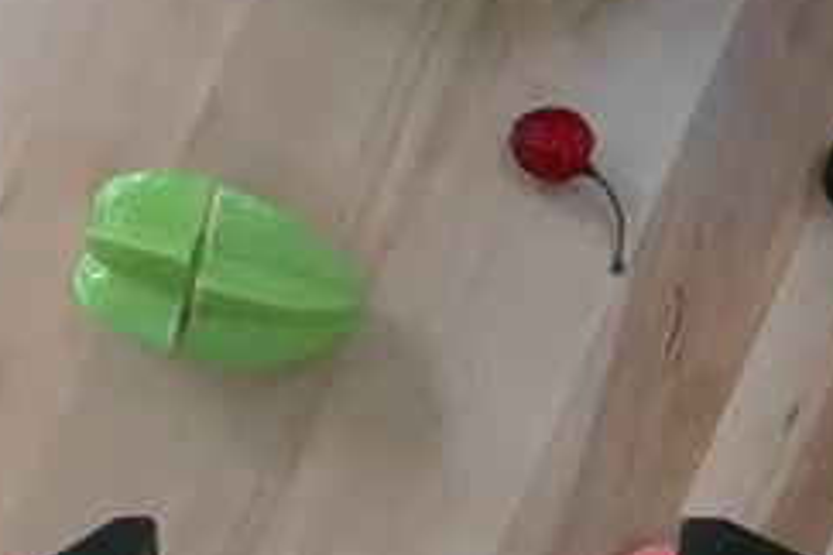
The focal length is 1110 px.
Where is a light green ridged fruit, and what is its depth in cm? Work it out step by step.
Position in the image: (214, 282)
Opposite edges: (91, 233), (355, 320)
Size in the image = sqrt((355 - 91)**2 + (320 - 233)**2) = 278 px
Real size ~ 7.5 cm
Distance = focal length * real size / size in the image = 1110 * 7.5 / 278 = 29.9 cm
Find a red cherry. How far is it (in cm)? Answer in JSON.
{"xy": [550, 138], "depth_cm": 31.6}
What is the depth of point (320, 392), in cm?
32.8
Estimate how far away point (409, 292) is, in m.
0.329
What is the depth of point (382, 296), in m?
0.329
